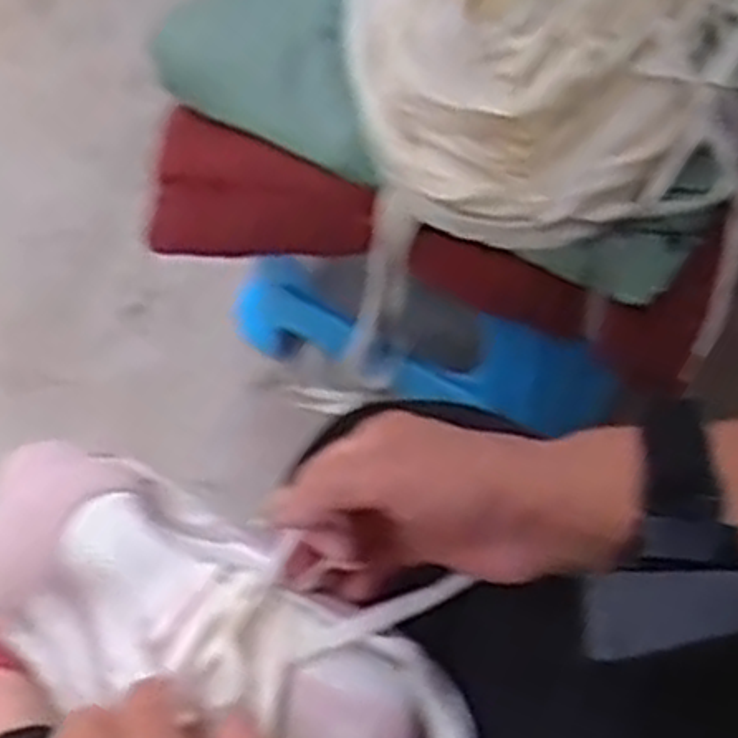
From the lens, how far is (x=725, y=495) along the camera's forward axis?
0.398m

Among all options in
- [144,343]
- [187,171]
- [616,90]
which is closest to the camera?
[616,90]

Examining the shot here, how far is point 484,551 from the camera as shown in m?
0.445

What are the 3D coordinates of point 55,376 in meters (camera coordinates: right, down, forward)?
(-0.260, 0.006, 0.943)

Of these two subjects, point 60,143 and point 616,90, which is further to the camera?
point 60,143

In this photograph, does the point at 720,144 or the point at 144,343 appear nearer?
the point at 720,144

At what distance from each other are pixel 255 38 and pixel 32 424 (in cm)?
42.2

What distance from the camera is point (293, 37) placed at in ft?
2.177

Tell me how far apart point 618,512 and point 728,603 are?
0.160 feet

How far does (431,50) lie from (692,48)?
14.4 cm

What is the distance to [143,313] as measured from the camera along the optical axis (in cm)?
99.9

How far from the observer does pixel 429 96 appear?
2.081 feet

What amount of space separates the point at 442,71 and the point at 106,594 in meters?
0.333

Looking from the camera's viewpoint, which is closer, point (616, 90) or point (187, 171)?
point (616, 90)

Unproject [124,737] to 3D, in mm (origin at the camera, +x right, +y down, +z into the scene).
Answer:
(-83, 125, 389)

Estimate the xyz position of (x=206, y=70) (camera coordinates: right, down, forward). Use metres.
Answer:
(-0.097, -0.178, 0.678)

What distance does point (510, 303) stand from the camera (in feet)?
2.271

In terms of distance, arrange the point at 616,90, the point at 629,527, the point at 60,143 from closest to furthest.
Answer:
the point at 629,527 → the point at 616,90 → the point at 60,143

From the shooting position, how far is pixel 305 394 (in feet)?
3.099

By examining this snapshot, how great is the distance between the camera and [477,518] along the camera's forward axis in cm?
42.9

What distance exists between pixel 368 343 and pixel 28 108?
460 mm

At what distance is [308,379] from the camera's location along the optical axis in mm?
935

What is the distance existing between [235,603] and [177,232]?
1.148 ft
